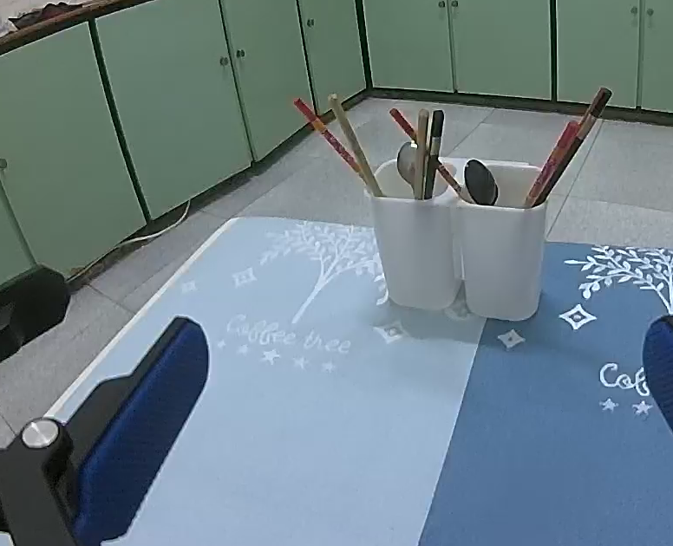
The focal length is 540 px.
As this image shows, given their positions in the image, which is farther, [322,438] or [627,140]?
[627,140]

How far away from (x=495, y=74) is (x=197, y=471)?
215.2 centimetres

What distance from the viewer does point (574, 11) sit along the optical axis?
1.73 m

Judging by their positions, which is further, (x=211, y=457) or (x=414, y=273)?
(x=414, y=273)

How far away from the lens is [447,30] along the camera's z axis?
2.11m

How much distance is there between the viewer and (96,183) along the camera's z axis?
1.51 m

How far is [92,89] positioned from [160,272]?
58.2cm

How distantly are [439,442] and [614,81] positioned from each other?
1973mm

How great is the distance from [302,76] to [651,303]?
6.311 ft

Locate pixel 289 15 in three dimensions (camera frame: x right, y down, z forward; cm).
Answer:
(-21.5, -100.6, 193.0)

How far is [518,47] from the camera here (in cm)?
197.2

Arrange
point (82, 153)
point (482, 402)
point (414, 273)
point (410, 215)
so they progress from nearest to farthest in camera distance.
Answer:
point (482, 402) → point (410, 215) → point (414, 273) → point (82, 153)

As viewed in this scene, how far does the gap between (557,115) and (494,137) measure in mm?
341

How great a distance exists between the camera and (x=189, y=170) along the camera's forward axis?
1774mm

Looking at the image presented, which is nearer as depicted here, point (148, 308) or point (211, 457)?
point (211, 457)

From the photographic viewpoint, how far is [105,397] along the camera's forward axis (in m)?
0.09

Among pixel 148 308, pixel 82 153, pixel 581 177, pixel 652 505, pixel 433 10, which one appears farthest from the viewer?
pixel 433 10

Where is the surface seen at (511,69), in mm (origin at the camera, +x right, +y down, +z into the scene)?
(735, -858, 2053)

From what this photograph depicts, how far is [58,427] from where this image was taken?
8.1cm

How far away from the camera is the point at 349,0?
222.9 centimetres

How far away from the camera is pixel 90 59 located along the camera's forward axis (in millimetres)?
1362

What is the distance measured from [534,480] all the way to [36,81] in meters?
1.50

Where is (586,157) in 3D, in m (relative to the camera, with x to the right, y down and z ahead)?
(0.877, -0.392, 1.691)
